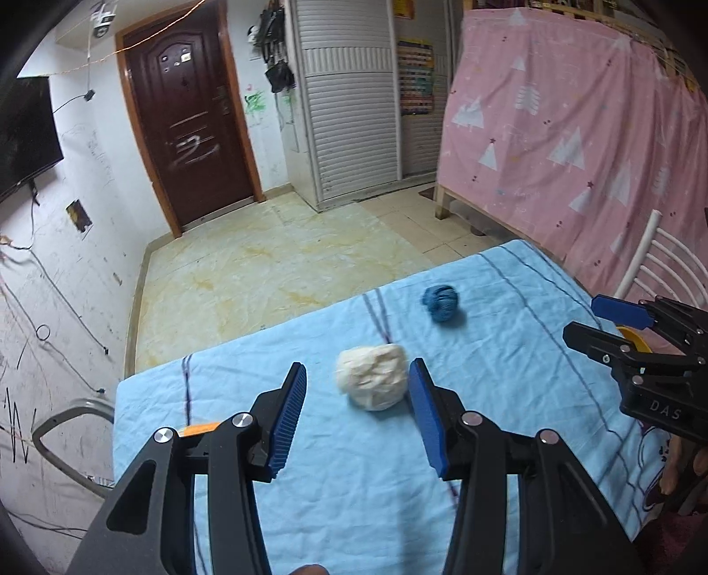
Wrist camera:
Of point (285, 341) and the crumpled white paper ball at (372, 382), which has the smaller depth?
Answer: The crumpled white paper ball at (372, 382)
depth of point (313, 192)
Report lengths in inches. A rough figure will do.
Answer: 73 inches
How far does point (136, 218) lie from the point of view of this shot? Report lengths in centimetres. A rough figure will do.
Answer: 166 centimetres
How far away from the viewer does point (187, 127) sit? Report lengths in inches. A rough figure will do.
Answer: 60 inches
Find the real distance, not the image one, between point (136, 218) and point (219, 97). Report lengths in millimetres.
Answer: 1202 millimetres
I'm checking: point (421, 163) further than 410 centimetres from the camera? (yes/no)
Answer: No
